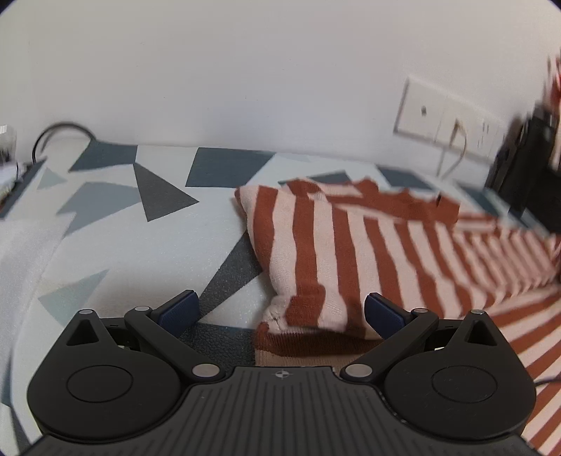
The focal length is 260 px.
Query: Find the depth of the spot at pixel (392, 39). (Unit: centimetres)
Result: 26.5cm.
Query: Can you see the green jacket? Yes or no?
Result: No.
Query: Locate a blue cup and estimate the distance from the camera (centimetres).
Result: Not in this picture.
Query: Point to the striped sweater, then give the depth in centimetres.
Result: (351, 246), 19.7cm
